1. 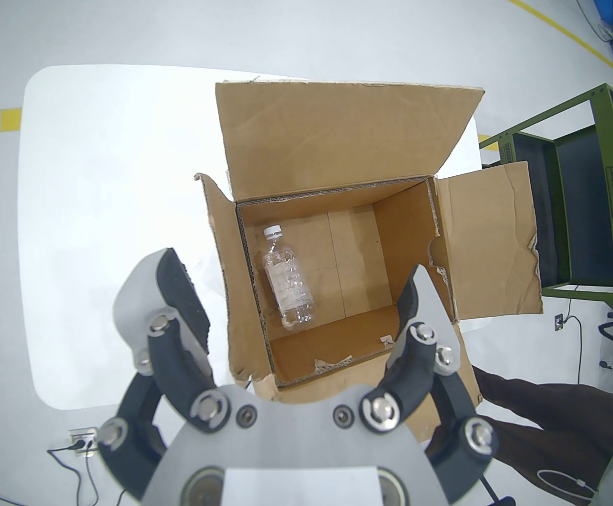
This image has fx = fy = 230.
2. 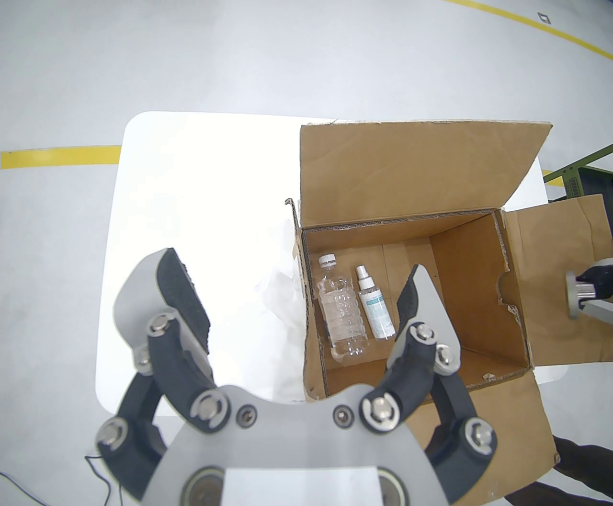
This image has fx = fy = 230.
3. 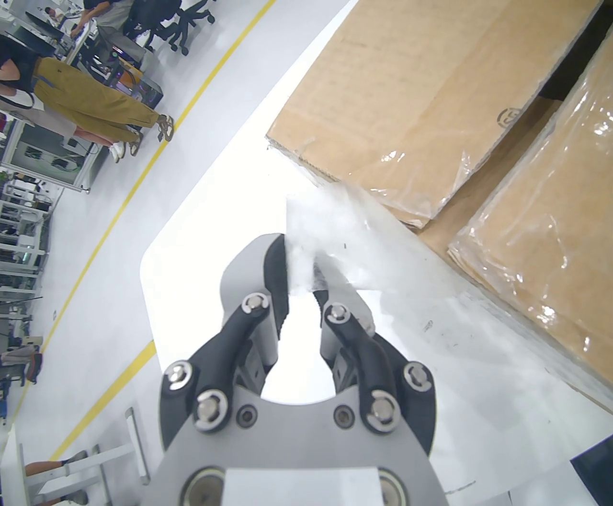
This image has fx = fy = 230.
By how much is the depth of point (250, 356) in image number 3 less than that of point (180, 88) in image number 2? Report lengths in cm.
107.8 cm
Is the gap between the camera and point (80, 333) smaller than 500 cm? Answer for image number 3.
yes
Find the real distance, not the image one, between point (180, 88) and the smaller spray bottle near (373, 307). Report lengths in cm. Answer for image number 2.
144.6 cm
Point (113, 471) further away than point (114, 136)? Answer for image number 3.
no
